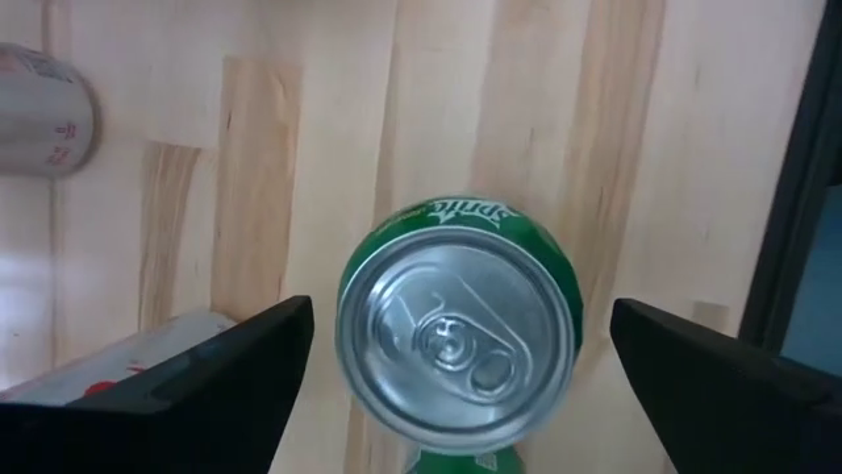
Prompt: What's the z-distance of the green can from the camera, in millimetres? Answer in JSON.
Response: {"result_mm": 95}

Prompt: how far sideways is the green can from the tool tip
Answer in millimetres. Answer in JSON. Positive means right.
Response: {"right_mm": -2}

